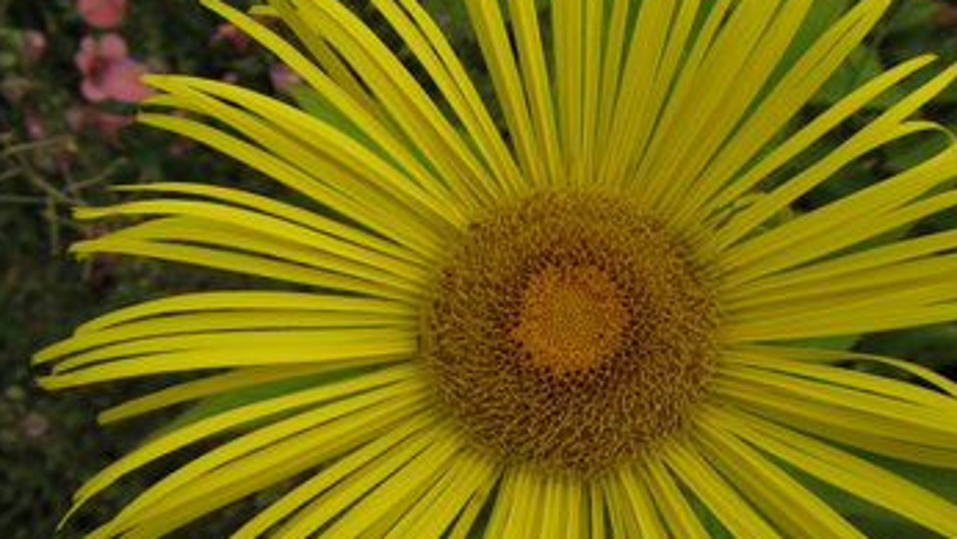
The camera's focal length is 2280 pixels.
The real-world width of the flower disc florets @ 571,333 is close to 2.5 centimetres.
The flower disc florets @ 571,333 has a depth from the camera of 20.4 centimetres.
